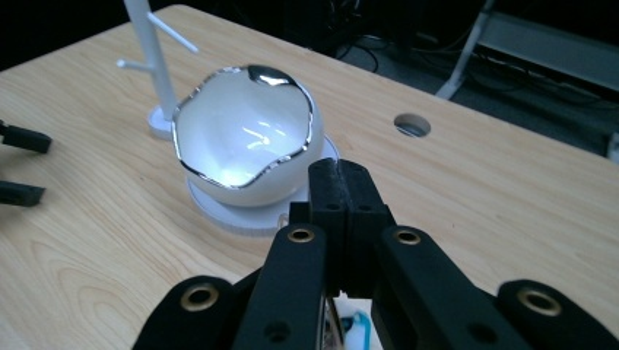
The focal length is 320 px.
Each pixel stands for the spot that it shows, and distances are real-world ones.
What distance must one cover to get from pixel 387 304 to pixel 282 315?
0.106 ft

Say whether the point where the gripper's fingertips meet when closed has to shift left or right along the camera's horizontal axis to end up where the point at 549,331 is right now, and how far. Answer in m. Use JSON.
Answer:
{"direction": "right", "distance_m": 0.030}

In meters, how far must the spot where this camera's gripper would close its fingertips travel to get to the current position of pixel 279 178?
0.149

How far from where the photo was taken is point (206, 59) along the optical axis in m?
0.511

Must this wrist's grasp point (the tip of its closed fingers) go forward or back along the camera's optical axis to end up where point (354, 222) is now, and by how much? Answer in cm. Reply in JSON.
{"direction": "back", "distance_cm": 3.2}

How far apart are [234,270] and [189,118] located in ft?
0.486

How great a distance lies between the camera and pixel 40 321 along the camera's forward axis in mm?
248

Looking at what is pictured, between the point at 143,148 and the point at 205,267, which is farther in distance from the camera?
the point at 143,148

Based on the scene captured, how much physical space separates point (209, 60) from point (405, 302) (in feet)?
1.725

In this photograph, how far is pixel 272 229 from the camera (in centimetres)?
29.8

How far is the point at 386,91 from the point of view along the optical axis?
47.2 centimetres

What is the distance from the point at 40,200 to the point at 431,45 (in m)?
2.047

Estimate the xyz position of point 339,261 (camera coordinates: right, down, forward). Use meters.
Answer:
(0.008, 0.023, 0.084)

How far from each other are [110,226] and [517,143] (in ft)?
1.581

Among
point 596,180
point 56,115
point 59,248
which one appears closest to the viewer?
point 59,248

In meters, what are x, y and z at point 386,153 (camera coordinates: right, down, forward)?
(0.094, -0.025, 0.385)

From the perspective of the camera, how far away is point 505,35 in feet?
4.497

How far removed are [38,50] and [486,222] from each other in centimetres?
140.6

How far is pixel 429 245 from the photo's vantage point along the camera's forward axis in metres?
0.070

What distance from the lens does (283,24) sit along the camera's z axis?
1363mm

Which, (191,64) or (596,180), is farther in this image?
(191,64)

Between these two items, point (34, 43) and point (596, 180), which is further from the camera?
point (34, 43)

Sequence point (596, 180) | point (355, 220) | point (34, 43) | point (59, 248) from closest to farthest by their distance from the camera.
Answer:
point (355, 220) → point (59, 248) → point (596, 180) → point (34, 43)

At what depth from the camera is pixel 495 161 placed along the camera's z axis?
385 mm

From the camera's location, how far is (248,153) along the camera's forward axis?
0.330 meters

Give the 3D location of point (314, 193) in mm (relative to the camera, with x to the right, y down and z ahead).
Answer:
(2, 5, 92)

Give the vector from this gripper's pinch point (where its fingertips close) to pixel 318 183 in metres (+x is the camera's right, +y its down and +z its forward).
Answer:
(-0.006, -0.004, -0.013)
